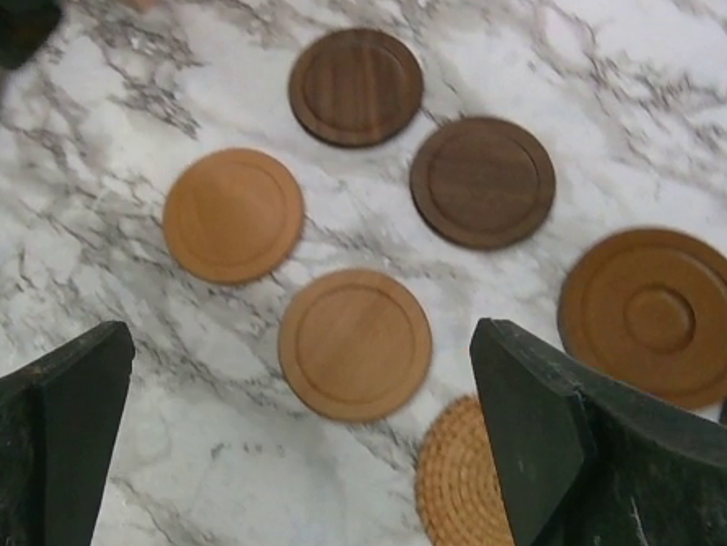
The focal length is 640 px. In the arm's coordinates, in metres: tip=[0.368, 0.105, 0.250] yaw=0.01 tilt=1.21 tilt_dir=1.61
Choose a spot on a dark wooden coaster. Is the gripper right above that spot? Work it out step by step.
Dark wooden coaster: pixel (354, 90)
Going straight down, the gripper lands at: (341, 412)
Offset right in the image ≈ 0.012 m
Offset up in the image ≈ 0.207 m
Image right, in the arm's axes = (cos(yaw), sin(yaw)) = (cos(0.01), sin(0.01)) = (1.000, 0.010)
Image up, in the arm's axes = (-sin(yaw), cos(yaw)) = (-0.010, 1.000)
Move = offset right · image right + offset up · image up = 0.012 · (1.000, 0.010) + 0.207 · (-0.010, 1.000) = (0.010, 0.207) m
Goal = tip + move = (0.368, 0.105) + (0.010, 0.207) = (0.378, 0.312) m
Length of the move = √(0.010² + 0.207²) = 0.207 m
Lined up (within 0.02 m)? 0.207 ≥ 0.02, so no
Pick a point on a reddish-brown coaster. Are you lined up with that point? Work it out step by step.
Reddish-brown coaster: pixel (659, 313)
Going straight down, the gripper lands at: (341, 412)
Offset right in the image ≈ 0.186 m
Offset up in the image ≈ 0.052 m
Image right, in the arm's axes = (cos(yaw), sin(yaw)) = (cos(0.01), sin(0.01)) = (1.000, 0.010)
Image up, in the arm's axes = (-sin(yaw), cos(yaw)) = (-0.010, 1.000)
Move = offset right · image right + offset up · image up = 0.186 · (1.000, 0.010) + 0.052 · (-0.010, 1.000) = (0.185, 0.054) m
Goal = tip + move = (0.368, 0.105) + (0.185, 0.054) = (0.553, 0.159) m
Length of the move = √(0.185² + 0.054²) = 0.193 m
Lined up (within 0.02 m)? 0.193 ≥ 0.02, so no
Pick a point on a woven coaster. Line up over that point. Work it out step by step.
Woven coaster: pixel (455, 481)
Going straight down, the gripper lands at: (341, 412)
Offset right in the image ≈ 0.062 m
Offset up in the image ≈ -0.038 m
Image right, in the arm's axes = (cos(yaw), sin(yaw)) = (cos(0.01), sin(0.01)) = (1.000, 0.010)
Image up, in the arm's axes = (-sin(yaw), cos(yaw)) = (-0.010, 1.000)
Move = offset right · image right + offset up · image up = 0.062 · (1.000, 0.010) + (-0.038) · (-0.010, 1.000) = (0.062, -0.037) m
Goal = tip + move = (0.368, 0.105) + (0.062, -0.037) = (0.430, 0.068) m
Length of the move = √(0.062² + (-0.037)²) = 0.072 m
Lined up before moving (within 0.02 m)? 0.072 ≥ 0.02, so no
